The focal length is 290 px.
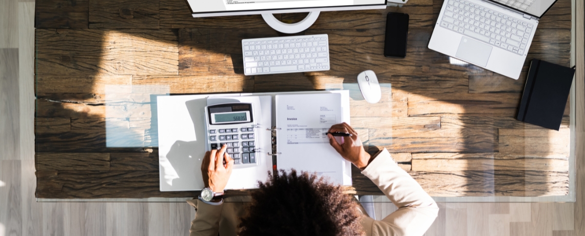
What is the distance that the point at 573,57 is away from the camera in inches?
43.1

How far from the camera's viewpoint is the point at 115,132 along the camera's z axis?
1.14 meters

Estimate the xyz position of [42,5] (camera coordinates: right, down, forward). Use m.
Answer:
(-0.96, -0.43, 1.13)

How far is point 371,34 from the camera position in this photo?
112 centimetres

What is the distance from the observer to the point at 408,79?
1114 millimetres

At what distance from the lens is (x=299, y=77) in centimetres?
112

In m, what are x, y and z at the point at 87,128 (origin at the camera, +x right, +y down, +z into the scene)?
(-0.79, 0.04, 1.14)

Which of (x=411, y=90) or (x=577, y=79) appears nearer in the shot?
(x=411, y=90)

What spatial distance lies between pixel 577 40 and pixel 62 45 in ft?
7.34

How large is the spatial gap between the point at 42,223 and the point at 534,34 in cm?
247

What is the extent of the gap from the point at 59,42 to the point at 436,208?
5.16ft

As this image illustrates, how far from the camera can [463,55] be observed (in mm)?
1103

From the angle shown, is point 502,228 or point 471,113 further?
point 502,228

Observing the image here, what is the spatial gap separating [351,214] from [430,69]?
2.08 feet

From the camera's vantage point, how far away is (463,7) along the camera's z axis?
3.60ft

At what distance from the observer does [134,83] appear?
3.73 ft

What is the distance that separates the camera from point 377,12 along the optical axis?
3.66ft

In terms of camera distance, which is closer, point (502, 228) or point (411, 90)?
point (411, 90)

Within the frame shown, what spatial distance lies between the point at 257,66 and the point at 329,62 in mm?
273

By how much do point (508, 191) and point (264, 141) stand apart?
3.09ft

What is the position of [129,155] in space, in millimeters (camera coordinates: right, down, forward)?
(-630, 145, 1135)
